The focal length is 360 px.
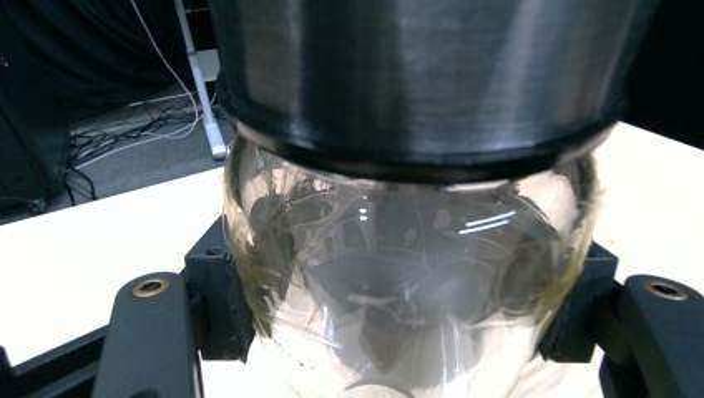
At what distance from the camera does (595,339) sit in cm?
7.7

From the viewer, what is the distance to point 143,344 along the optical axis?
56 millimetres

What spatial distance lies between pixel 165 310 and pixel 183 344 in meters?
0.010

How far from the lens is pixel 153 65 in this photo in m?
1.874

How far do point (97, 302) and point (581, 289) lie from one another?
12.57 inches

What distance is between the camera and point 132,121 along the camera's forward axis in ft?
6.416

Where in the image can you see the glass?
(399, 241)

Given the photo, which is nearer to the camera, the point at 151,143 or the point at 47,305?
the point at 47,305

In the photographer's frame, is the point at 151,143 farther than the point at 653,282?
Yes

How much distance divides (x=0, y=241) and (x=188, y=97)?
1.899m

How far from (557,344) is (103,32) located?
2.209 m

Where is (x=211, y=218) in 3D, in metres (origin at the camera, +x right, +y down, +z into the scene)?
(-0.139, 0.018, 0.355)

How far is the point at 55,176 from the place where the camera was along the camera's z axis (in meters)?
1.386

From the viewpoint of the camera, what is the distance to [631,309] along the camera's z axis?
6.5 cm

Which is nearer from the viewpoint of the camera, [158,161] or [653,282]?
[653,282]

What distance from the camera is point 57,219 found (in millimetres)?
353

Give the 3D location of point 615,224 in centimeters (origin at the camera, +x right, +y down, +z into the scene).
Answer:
(24.4, 2.3, 33.2)

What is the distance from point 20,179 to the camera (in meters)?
1.294
